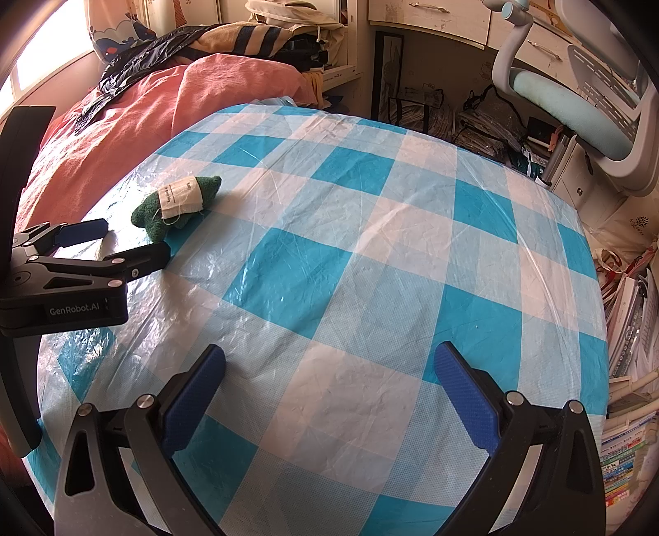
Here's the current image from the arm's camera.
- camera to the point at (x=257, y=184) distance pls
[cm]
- 18.2 cm.
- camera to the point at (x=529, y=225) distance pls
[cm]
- 15.7 cm.
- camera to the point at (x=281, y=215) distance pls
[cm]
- 16.2 cm.
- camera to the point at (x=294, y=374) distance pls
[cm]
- 10.6 cm.
